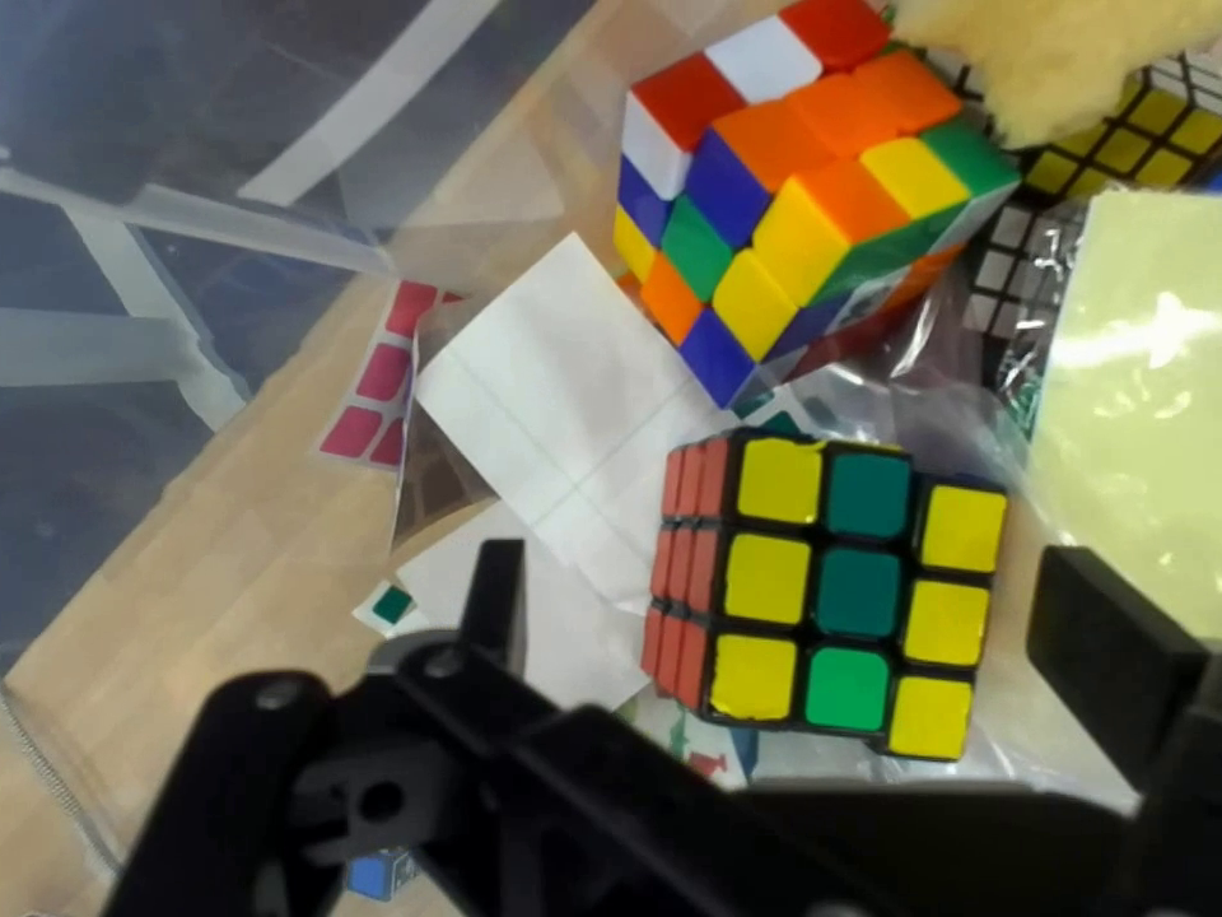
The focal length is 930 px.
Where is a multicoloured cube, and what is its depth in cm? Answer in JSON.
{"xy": [824, 568], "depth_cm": 17.3}
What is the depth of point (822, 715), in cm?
17.4
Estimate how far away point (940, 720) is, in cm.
17.8
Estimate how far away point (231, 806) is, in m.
0.089
